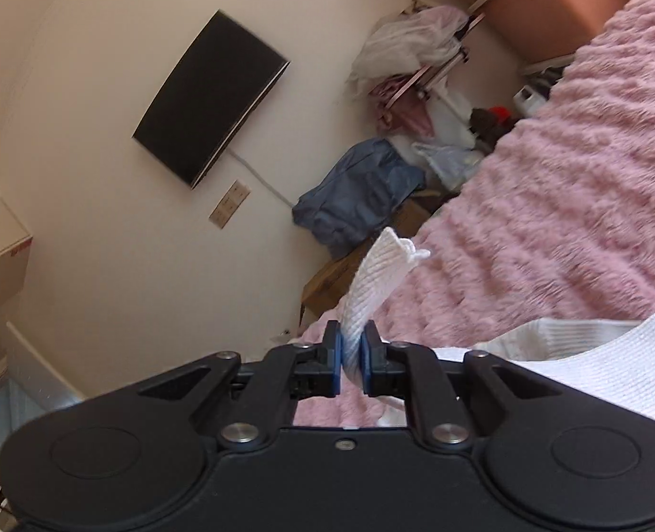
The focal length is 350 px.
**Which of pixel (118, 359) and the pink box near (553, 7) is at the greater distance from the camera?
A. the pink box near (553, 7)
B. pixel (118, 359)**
B

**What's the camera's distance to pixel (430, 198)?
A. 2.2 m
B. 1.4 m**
B

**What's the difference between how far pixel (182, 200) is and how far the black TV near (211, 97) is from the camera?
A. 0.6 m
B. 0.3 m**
B

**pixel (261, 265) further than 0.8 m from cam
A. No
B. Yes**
B

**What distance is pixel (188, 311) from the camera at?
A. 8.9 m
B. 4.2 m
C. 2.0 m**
C

